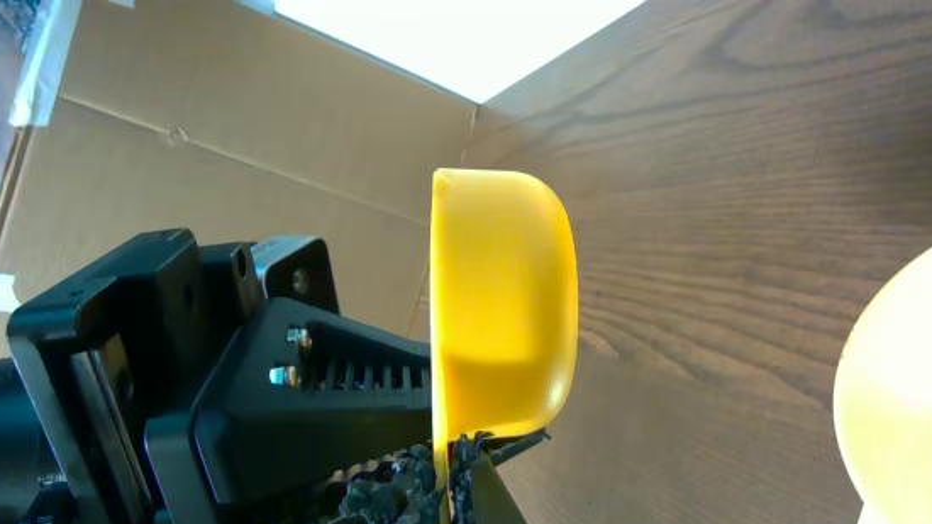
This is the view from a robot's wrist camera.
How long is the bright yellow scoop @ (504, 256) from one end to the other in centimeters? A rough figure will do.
5 centimetres
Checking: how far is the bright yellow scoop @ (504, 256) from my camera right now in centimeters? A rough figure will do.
10 centimetres
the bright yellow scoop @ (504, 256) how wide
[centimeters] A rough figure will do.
3 centimetres
